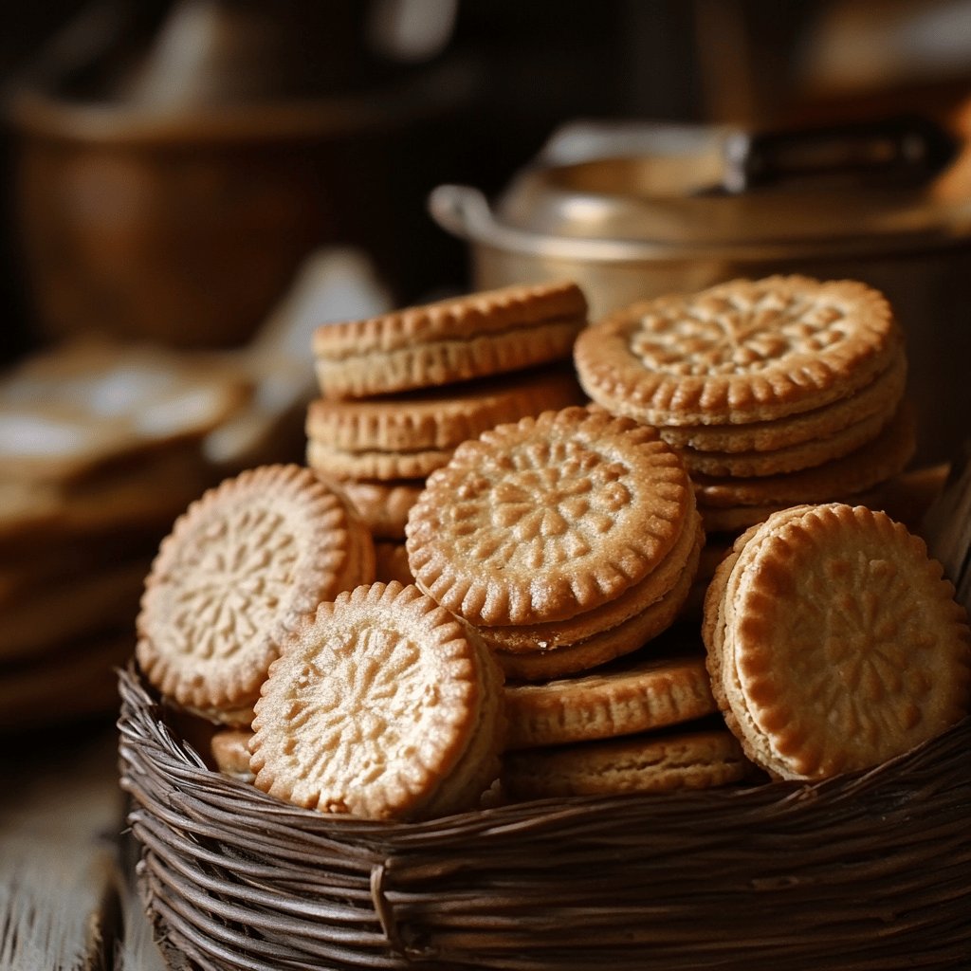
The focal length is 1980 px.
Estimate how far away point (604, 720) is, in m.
0.386
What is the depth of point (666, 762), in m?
0.389
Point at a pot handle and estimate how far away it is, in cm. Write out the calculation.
Location: (461, 210)
Edge pixels: (430, 193), (491, 229)
Apparent span = sqrt((491 - 430)^2 + (229 - 193)^2) = 71 px
Real span: about 2.2 cm
Depth = focal length * real span / apparent span = 1980 * 2.2 / 71 = 61.4 cm
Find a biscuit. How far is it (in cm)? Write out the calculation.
Location: (737, 352)
Edge pixels: (579, 372), (897, 331)
Apparent span = sqrt((897 - 579)^2 + (372 - 331)^2) = 321 px
Real span: about 7.0 cm
Depth = focal length * real span / apparent span = 1980 * 7.0 / 321 = 43.2 cm
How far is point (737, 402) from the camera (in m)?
0.409
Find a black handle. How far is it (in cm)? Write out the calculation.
Location: (841, 155)
Edge pixels: (726, 162), (956, 147)
Apparent span = sqrt((956 - 726)^2 + (162 - 147)^2) = 230 px
Real span: about 6.7 cm
Depth = focal length * real span / apparent span = 1980 * 6.7 / 230 = 57.7 cm
